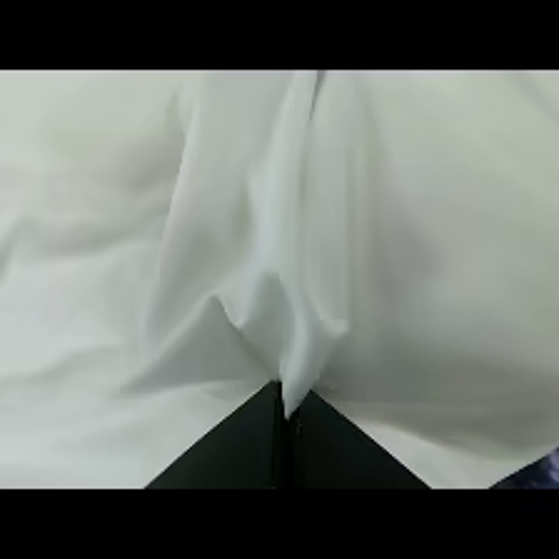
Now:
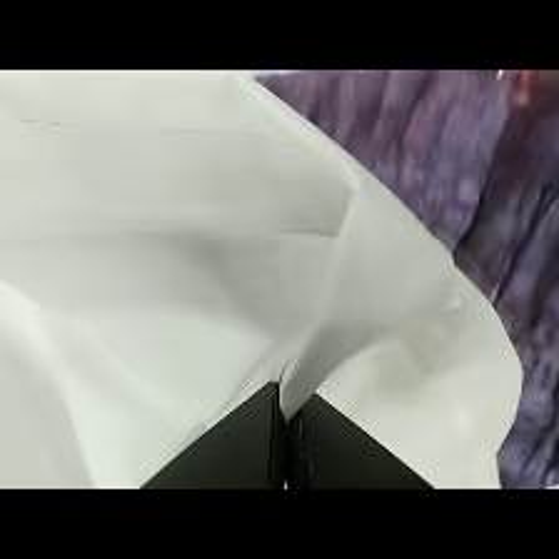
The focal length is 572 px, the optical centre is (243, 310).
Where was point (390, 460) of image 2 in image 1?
on the gripper
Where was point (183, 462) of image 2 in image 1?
on the gripper
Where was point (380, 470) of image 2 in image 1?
on the gripper
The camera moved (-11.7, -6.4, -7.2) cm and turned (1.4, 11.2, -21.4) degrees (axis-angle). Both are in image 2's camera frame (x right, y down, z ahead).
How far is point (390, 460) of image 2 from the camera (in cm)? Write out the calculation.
Same point in image 1: it moves with the camera, so can't triangulate
Estimated depth: about 11.5 cm
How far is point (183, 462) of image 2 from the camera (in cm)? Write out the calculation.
Same point in image 1: it moves with the camera, so can't triangulate
Estimated depth: about 11.2 cm
